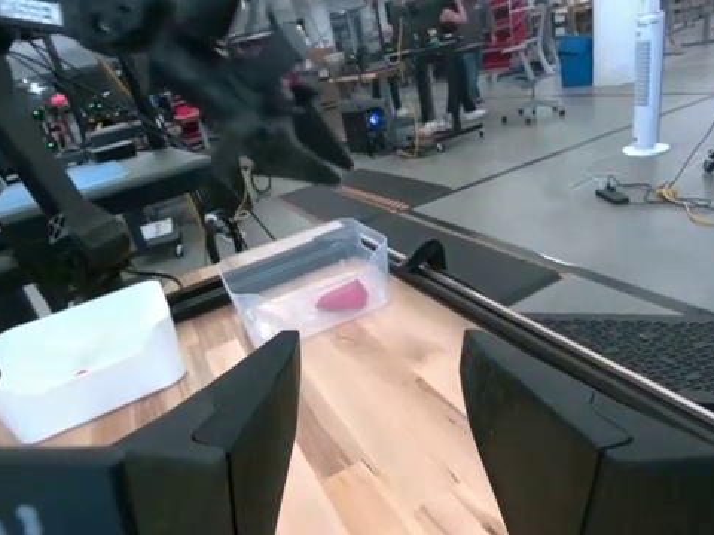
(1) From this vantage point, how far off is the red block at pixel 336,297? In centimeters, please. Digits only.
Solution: 57
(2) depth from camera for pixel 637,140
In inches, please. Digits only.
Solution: 147
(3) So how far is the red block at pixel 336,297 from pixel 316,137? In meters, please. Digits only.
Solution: 0.19
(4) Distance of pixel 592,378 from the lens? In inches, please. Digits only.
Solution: 16
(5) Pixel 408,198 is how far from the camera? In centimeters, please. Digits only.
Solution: 375
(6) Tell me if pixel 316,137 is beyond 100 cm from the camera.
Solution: Nope.
